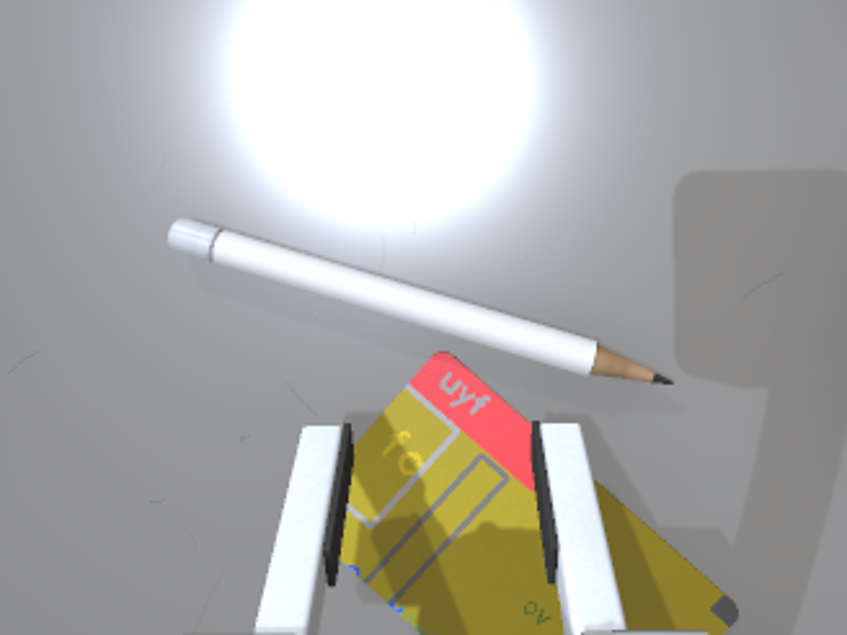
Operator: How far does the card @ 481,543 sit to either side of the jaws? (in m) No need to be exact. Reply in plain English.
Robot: 0.01 metres right, roughly.
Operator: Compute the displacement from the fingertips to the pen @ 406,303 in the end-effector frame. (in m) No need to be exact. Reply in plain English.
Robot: The pen @ 406,303 is 0.01 metres left, 0.02 metres up and 0.02 metres forward.
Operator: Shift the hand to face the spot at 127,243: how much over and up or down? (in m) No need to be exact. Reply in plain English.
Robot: Approximately 0.07 metres left and 0.03 metres up.
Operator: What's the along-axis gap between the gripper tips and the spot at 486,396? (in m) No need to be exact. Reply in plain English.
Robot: Approx. 0.01 metres.
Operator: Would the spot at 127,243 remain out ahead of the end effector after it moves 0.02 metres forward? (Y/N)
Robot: Y
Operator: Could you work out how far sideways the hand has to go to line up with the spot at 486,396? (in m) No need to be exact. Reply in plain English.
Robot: Should be 0.01 metres right.
